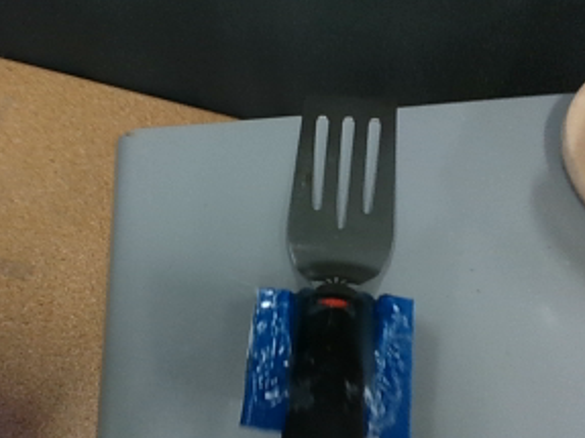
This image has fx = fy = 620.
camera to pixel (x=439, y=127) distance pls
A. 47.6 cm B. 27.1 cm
B. 27.1 cm
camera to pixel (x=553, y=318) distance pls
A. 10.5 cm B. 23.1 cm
B. 23.1 cm
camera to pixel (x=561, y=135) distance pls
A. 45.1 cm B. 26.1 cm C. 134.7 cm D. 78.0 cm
B. 26.1 cm
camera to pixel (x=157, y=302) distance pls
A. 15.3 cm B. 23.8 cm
B. 23.8 cm
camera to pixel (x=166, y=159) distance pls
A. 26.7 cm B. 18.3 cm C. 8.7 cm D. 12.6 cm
A. 26.7 cm
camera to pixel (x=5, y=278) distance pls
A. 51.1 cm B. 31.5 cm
A. 51.1 cm
